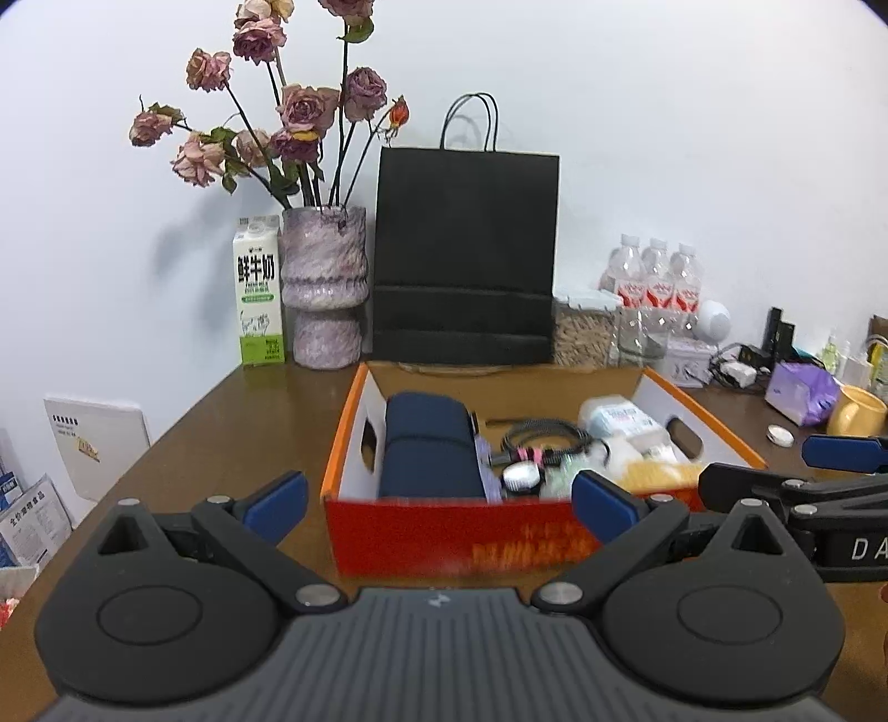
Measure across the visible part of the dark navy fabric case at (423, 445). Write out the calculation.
True span ≈ 7.1 cm
Edges: (383, 445), (476, 446)
Span in pixels = √((476 - 383)² + (446 - 445)²) = 93 px
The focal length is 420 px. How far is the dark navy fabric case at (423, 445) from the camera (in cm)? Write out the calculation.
Depth = focal length × true span / span in pixels = 420 × 7.1 / 93 = 32.1 cm
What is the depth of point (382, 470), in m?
0.28
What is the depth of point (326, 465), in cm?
37.5
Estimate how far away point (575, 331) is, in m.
0.59
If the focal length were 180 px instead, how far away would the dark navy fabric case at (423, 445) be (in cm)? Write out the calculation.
Depth = focal length × true span / span in pixels = 180 × 7.1 / 93 = 13.7 cm
